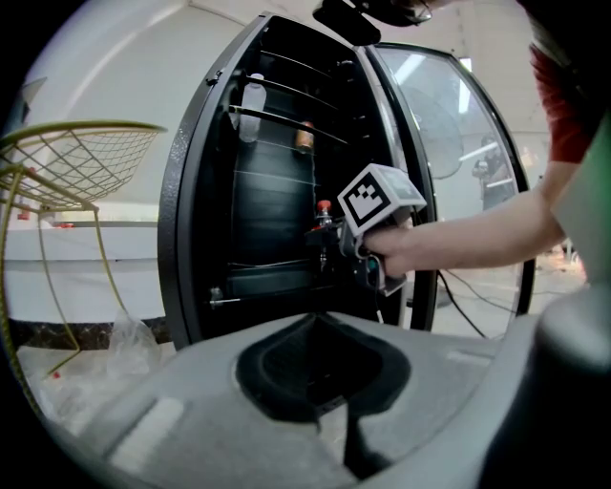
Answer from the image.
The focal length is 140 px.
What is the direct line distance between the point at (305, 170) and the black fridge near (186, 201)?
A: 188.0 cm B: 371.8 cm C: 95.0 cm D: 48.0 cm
D: 48.0 cm
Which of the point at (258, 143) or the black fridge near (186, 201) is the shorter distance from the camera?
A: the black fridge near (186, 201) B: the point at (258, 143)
A: the black fridge near (186, 201)
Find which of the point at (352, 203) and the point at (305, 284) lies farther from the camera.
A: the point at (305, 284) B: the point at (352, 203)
A: the point at (305, 284)
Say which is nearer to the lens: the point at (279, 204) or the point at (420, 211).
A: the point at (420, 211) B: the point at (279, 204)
A: the point at (420, 211)
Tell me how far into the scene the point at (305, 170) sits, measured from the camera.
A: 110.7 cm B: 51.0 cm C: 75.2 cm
B: 51.0 cm
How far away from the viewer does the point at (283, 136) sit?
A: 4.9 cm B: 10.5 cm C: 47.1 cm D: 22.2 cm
C: 47.1 cm
